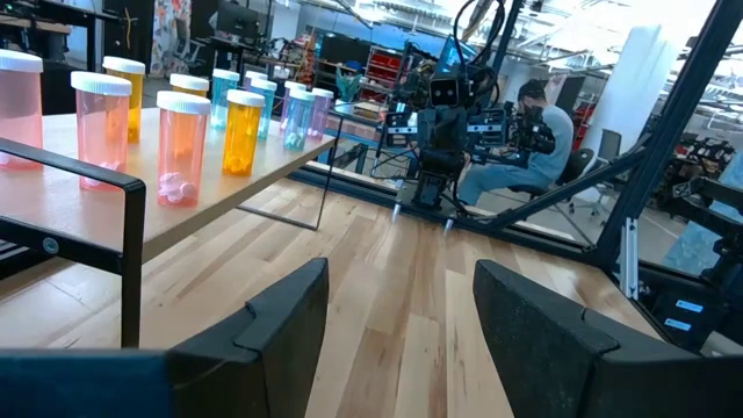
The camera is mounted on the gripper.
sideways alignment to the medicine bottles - Left 12 cm
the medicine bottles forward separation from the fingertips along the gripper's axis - 11 cm
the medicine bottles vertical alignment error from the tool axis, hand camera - Up 2 cm
